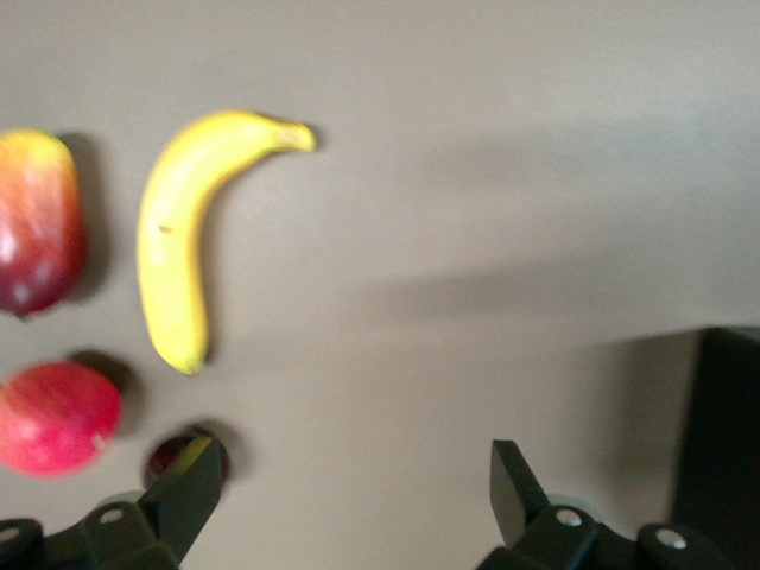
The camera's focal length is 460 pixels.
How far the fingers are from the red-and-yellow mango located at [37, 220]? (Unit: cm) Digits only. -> 26
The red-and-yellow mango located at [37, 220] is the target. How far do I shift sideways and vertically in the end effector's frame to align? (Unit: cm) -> left by 20; up by 9
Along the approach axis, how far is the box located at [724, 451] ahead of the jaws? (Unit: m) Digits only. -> 0.14
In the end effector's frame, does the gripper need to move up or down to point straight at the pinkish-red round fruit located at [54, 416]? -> down
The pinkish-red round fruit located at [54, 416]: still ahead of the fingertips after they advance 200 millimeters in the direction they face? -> No
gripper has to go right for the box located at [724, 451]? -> Yes
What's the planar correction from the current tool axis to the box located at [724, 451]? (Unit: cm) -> right by 24; down by 6
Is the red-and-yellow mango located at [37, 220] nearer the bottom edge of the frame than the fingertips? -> No
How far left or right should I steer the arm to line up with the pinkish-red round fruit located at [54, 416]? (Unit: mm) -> left by 203
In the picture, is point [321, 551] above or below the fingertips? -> Below
